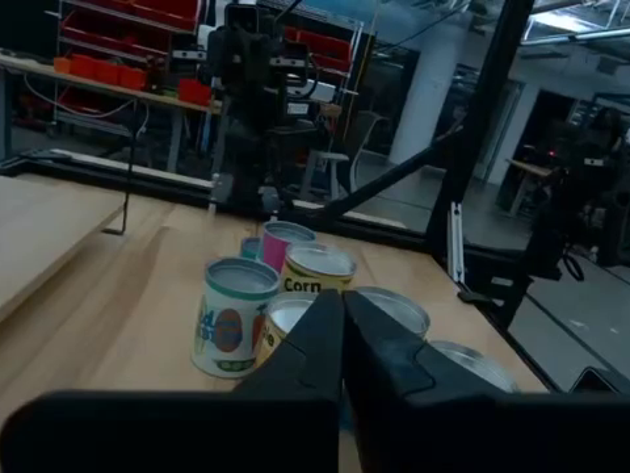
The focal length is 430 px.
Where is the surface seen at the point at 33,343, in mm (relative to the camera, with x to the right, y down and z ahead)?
(-225, 86, 333)

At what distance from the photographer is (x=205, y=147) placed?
3402mm

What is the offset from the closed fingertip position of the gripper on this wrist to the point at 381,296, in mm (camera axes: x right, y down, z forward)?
(45, 28, 235)

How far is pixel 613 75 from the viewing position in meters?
4.501

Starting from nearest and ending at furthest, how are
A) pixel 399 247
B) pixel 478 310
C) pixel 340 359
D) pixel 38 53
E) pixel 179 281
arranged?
pixel 340 359, pixel 179 281, pixel 478 310, pixel 399 247, pixel 38 53

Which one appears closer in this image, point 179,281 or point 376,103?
point 179,281

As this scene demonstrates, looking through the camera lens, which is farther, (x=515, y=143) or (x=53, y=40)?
(x=515, y=143)

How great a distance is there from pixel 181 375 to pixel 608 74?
220.15 inches

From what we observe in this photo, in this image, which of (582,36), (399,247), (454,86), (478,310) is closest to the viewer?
(478,310)

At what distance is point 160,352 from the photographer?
362 mm

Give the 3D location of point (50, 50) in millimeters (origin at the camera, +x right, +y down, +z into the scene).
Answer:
(-2050, -1439, 3244)

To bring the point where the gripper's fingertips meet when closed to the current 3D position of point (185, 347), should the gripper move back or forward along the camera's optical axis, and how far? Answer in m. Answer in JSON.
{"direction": "forward", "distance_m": 0.267}

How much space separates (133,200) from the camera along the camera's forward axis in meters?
0.686

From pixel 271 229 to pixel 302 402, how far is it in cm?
44.9

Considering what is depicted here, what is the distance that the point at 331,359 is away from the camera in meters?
0.069

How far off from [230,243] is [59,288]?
0.245 m

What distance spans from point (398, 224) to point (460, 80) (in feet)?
15.559

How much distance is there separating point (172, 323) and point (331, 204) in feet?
1.370

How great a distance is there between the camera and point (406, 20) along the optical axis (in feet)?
16.010

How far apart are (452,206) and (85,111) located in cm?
331.8

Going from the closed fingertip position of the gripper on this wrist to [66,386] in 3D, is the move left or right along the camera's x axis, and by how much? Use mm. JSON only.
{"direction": "left", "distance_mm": 189}

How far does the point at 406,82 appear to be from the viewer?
16.033ft

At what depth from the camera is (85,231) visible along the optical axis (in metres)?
0.437

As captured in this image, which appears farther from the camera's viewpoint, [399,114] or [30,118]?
[399,114]

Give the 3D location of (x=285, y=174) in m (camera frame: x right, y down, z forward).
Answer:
(-0.051, -0.107, 0.733)

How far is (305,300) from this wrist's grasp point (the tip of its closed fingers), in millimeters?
195

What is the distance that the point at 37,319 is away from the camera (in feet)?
1.181
